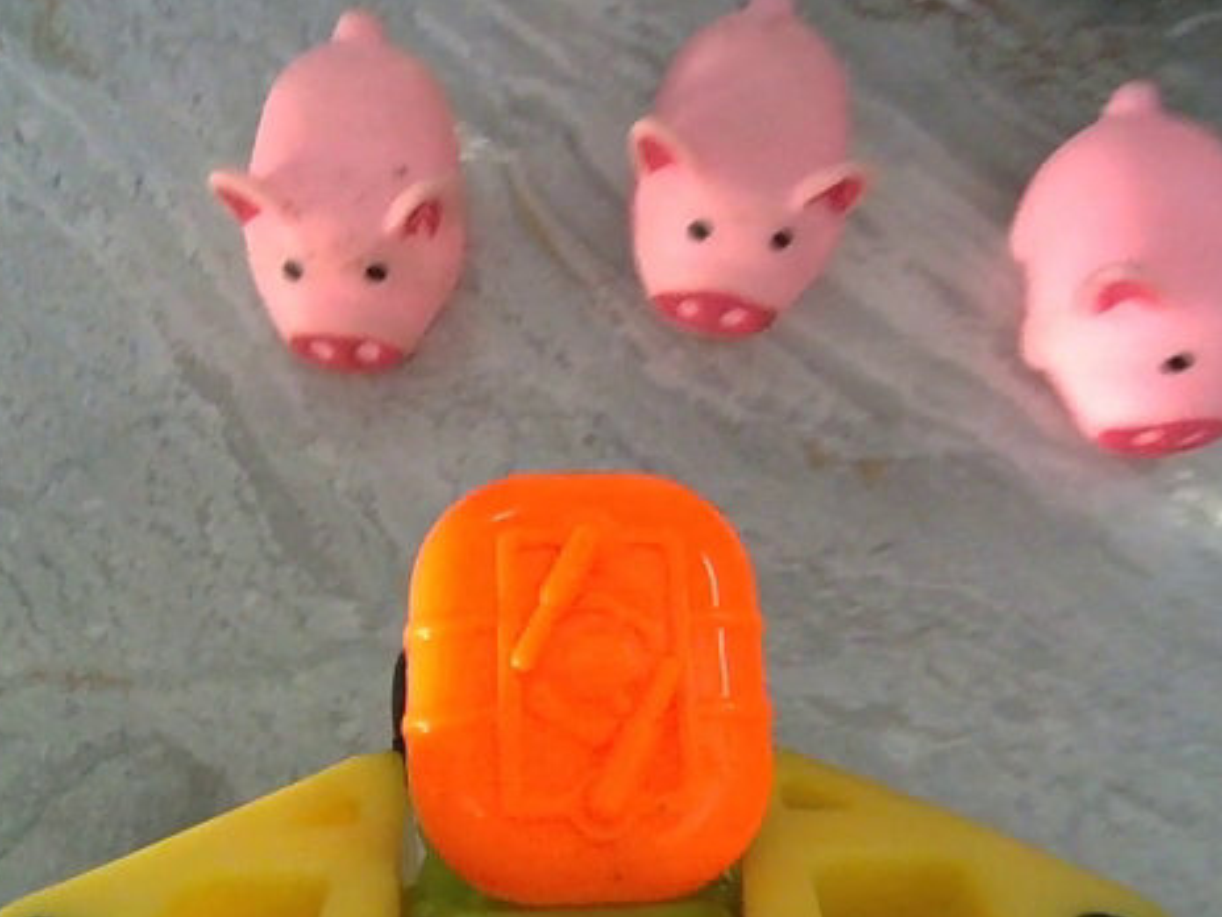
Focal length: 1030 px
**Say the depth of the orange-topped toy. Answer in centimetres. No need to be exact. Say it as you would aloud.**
Seven centimetres

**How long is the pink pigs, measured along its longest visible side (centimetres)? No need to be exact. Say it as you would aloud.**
Five centimetres

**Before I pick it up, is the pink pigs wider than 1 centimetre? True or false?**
True

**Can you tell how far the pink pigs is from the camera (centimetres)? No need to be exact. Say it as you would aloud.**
Fourteen centimetres

